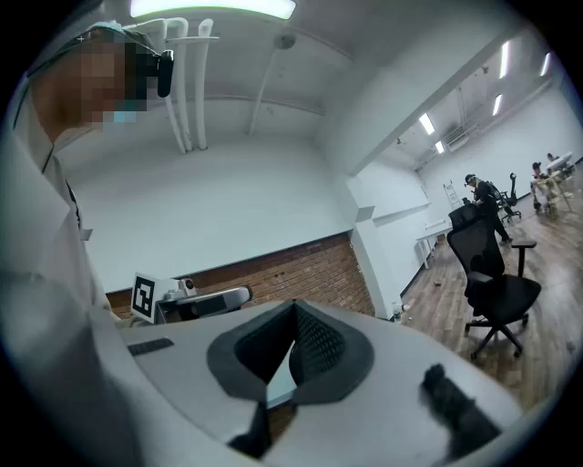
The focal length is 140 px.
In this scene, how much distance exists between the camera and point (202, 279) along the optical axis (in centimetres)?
111.1

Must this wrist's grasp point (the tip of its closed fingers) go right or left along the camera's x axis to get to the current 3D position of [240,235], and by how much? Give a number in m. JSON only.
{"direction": "left", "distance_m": 0.494}

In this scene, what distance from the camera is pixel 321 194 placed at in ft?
5.91

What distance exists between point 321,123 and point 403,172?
3.86m

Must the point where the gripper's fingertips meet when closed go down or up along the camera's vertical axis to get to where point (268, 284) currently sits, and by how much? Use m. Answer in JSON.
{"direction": "down", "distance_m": 0.466}

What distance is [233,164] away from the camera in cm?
145.7

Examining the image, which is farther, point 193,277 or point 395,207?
point 395,207

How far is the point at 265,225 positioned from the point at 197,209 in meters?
0.69

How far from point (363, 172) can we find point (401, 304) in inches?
97.94

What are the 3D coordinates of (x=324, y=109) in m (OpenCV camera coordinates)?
(0.497, -1.952, 1.747)

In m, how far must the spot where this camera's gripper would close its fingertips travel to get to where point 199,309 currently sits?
0.14

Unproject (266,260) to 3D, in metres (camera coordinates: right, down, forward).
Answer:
(-0.281, 0.291, 1.396)

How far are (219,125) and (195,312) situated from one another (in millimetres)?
2175

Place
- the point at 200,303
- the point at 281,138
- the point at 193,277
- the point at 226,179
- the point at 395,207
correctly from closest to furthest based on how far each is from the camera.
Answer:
the point at 200,303
the point at 193,277
the point at 226,179
the point at 281,138
the point at 395,207

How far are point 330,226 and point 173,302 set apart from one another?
1.66 m

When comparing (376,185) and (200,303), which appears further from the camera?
(376,185)

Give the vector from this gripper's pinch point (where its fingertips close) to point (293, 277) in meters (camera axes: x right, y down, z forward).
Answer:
(0.009, 0.436, 1.336)

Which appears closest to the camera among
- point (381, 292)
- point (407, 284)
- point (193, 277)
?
point (193, 277)

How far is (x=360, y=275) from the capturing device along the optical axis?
1800 mm

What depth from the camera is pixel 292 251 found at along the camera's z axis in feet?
5.05

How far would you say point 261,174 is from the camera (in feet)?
5.10

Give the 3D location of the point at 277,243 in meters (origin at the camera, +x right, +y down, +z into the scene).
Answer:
(-0.161, 0.107, 1.356)

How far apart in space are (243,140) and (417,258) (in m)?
4.32

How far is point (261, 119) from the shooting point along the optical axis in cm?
158.5

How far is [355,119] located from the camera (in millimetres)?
1422

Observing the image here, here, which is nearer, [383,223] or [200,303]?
[200,303]

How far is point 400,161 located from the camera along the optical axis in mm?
3964
